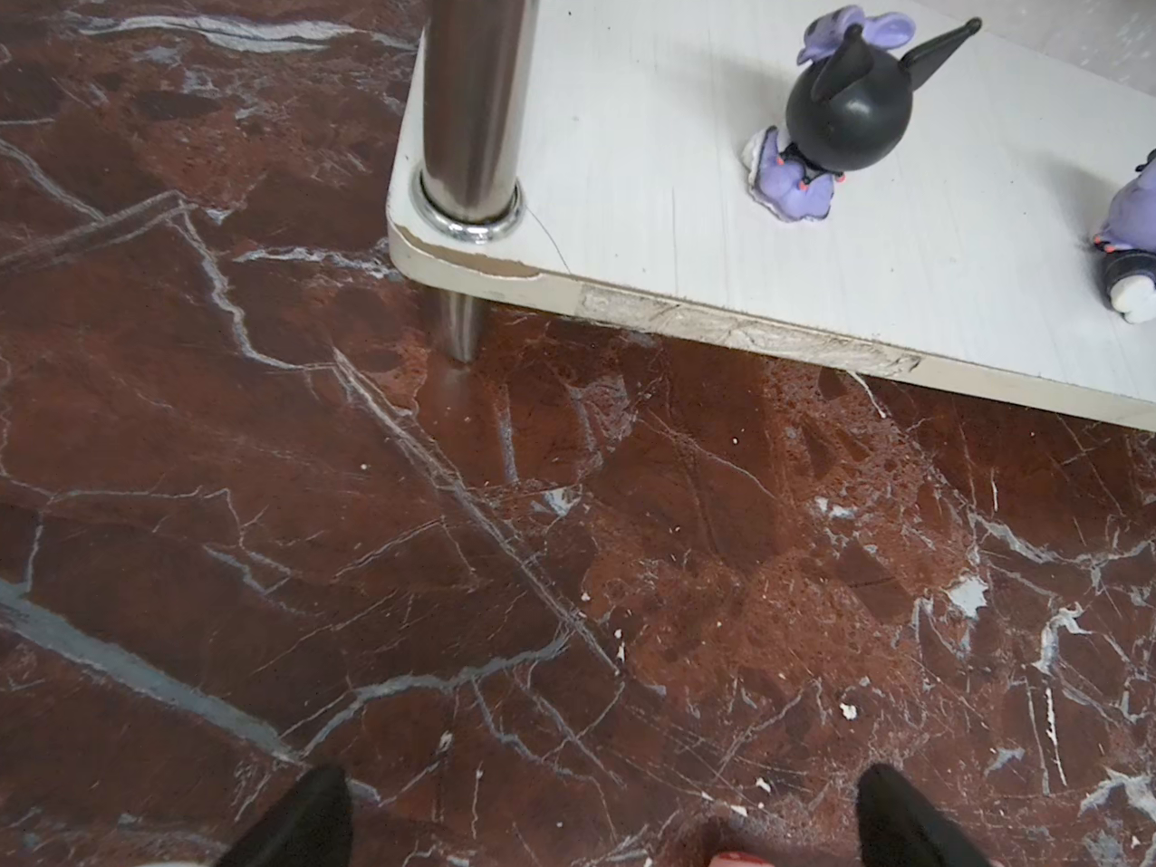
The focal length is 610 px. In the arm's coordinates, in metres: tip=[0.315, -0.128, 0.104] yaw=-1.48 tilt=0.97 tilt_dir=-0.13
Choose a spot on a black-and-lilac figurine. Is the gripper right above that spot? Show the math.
Black-and-lilac figurine: pixel (846, 116)
Spot straight below the gripper: (509, 792)
Error right in the picture ~ 0.066 m
Error up in the picture ~ 0.159 m
Picture right, in the arm's axes = (cos(yaw), sin(yaw)) = (cos(-1.48), sin(-1.48)) = (0.091, -0.996)
Picture up, in the arm's axes = (-sin(yaw), cos(yaw)) = (0.996, 0.091)
Move = error right * picture right + error up * picture up = 0.066 * (0.091, -0.996) + 0.159 * (0.996, 0.091) = (0.164, -0.051) m
Target = tip + move = (0.315, -0.128) + (0.164, -0.051) = (0.479, -0.179) m
Length of the move = sqrt(0.164**2 + (-0.051)**2) = 0.172 m
Lined up (within 0.02 m)? 0.172 >= 0.02, so no
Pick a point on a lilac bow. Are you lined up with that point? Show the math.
Lilac bow: pixel (889, 30)
Spot straight below the gripper: (509, 792)
Error right in the picture ~ 0.076 m
Error up in the picture ~ 0.181 m
Picture right, in the arm's axes = (cos(yaw), sin(yaw)) = (cos(-1.48), sin(-1.48)) = (0.091, -0.996)
Picture up, in the arm's axes = (-sin(yaw), cos(yaw)) = (0.996, 0.091)
Move = error right * picture right + error up * picture up = 0.076 * (0.091, -0.996) + 0.181 * (0.996, 0.091) = (0.187, -0.059) m
Target = tip + move = (0.315, -0.128) + (0.187, -0.059) = (0.502, -0.187) m
Length of the move = sqrt(0.187**2 + (-0.059)**2) = 0.196 m
Lined up (within 0.02 m)? 0.196 >= 0.02, so no
